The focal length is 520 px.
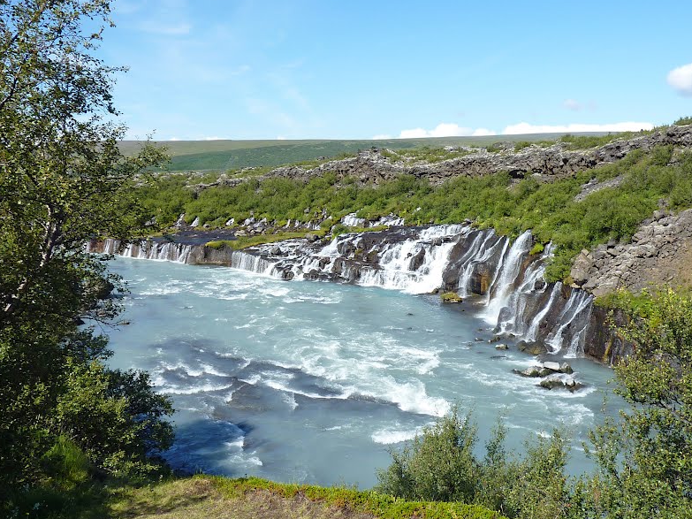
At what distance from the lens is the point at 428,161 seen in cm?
7486

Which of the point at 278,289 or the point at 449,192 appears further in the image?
the point at 449,192

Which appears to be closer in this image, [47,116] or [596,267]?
[47,116]

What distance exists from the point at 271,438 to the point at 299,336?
38.7 ft

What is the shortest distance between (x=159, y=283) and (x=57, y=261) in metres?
37.4

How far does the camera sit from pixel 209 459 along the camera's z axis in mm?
17446

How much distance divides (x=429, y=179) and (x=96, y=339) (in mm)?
58619

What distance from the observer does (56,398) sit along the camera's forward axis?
975 centimetres

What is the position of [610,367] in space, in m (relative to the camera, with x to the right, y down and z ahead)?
(13.30, 5.44, 26.21)

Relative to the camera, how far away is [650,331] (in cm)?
1091

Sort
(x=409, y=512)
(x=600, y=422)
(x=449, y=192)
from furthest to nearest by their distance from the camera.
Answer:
(x=449, y=192) > (x=600, y=422) > (x=409, y=512)

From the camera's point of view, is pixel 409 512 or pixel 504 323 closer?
pixel 409 512

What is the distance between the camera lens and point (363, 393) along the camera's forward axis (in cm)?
2301

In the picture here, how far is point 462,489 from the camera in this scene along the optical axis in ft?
39.0

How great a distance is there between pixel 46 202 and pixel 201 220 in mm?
68645

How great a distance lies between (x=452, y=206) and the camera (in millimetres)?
57960

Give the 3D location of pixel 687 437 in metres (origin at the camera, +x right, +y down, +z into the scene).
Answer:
(6.43, 3.35, 9.79)

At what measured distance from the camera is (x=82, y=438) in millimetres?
13594

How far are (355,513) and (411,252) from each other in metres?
35.0

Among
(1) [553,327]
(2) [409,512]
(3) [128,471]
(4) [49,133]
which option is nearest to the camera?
(4) [49,133]

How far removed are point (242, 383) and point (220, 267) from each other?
29740 mm

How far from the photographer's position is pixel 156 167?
1184cm

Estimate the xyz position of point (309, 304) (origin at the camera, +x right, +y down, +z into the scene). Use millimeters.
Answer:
(-2658, 3316, 38158)
